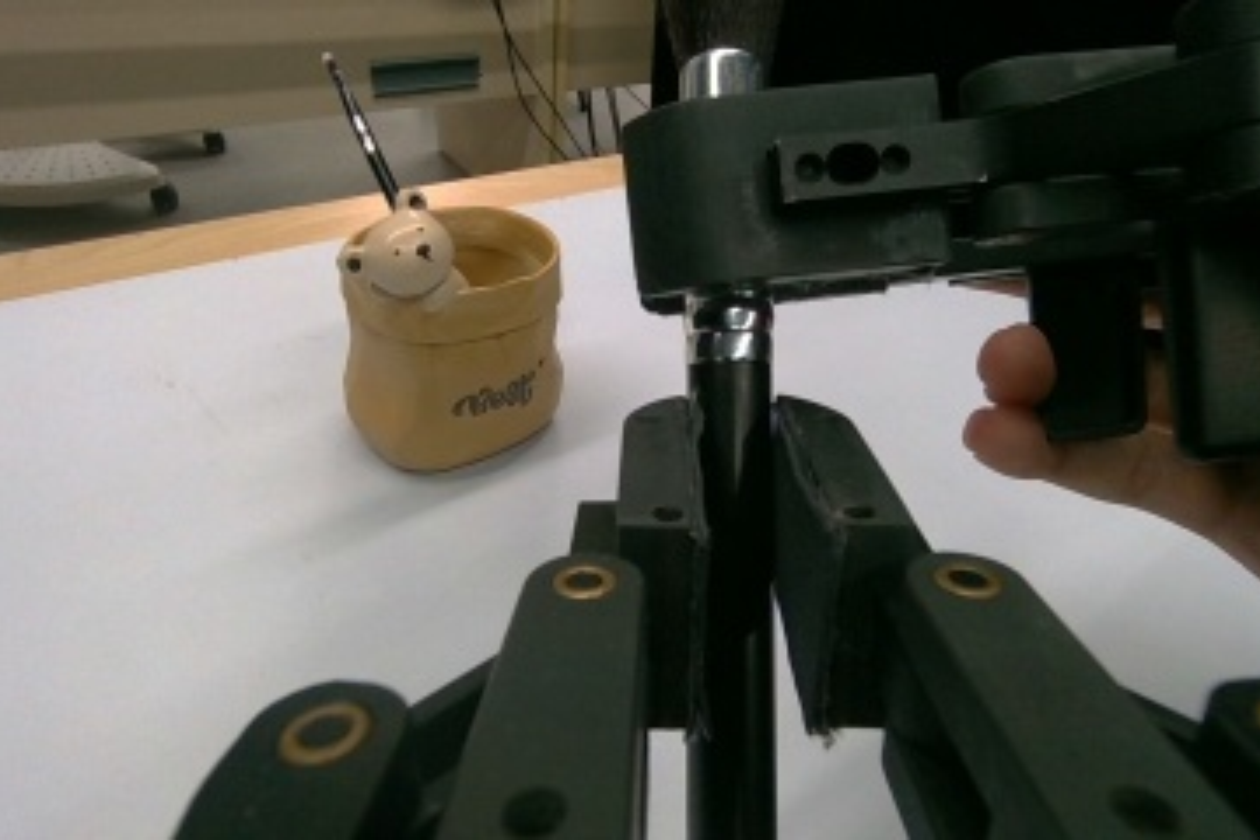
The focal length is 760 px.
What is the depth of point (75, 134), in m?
1.202
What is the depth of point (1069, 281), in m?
0.133
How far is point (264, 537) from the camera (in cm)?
26.1
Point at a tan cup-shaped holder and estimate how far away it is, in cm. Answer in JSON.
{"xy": [449, 365], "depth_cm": 26.3}
